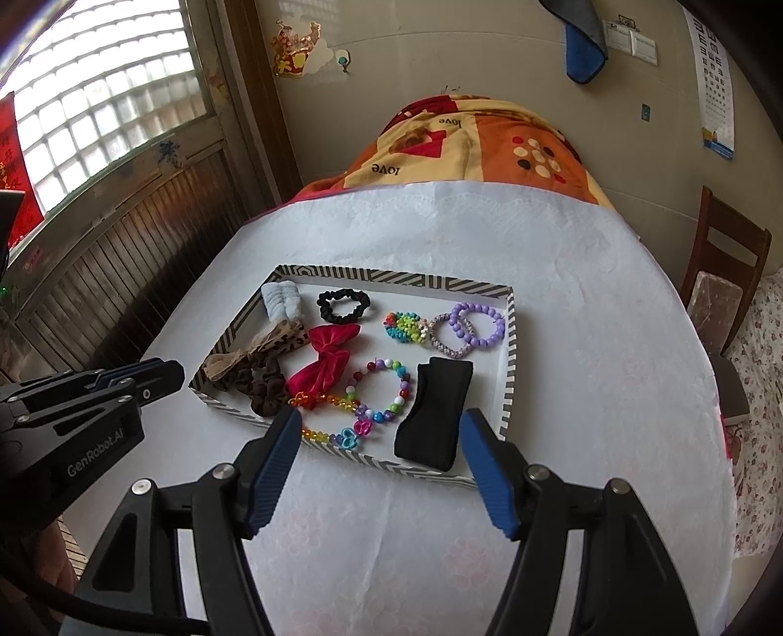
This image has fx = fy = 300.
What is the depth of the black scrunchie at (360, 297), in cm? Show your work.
Real size ≈ 6.5 cm
Edges: (320, 310), (370, 302)
Size in pixels = √((370 − 320)² + (310 − 302)²) = 51 px
Distance = focal length × real size ÷ size in pixels = 300 × 6.5 ÷ 51 = 38.2 cm
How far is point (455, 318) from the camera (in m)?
0.332
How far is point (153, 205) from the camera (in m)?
0.447
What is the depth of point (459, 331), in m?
0.320
